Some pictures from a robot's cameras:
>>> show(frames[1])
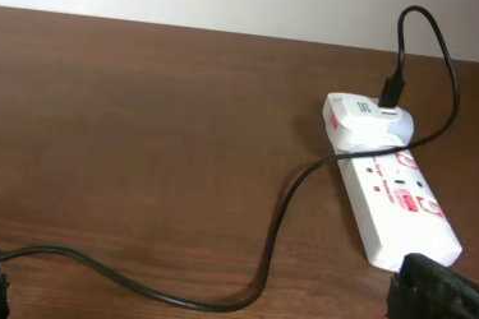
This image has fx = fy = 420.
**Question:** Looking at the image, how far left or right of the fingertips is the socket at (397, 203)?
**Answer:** 0.149 meters right.

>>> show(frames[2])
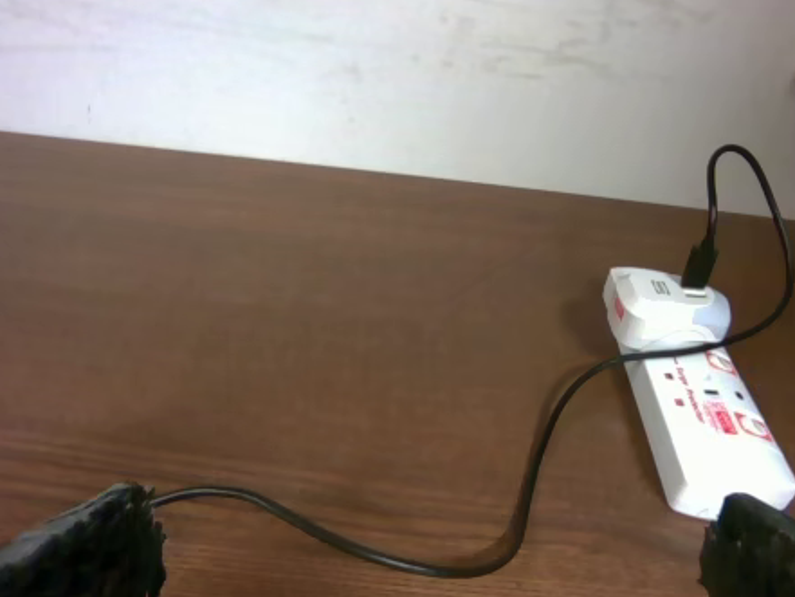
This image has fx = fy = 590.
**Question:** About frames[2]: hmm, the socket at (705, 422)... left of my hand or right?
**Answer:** Right.

